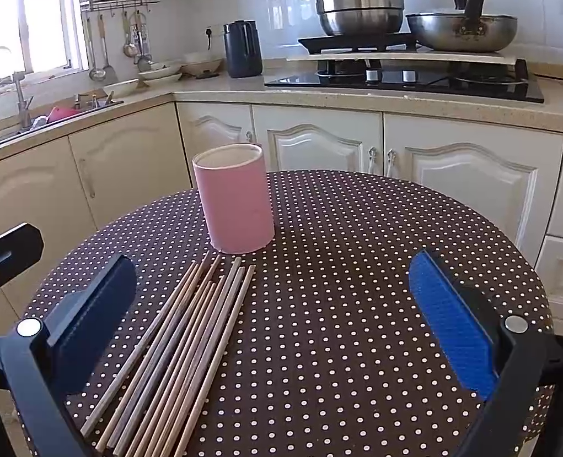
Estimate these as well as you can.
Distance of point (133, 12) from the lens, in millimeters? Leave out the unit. 1366
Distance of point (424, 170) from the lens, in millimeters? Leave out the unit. 699
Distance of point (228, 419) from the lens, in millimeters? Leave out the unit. 220
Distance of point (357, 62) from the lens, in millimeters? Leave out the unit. 929
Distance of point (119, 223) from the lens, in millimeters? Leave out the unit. 488
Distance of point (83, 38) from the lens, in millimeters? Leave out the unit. 1232
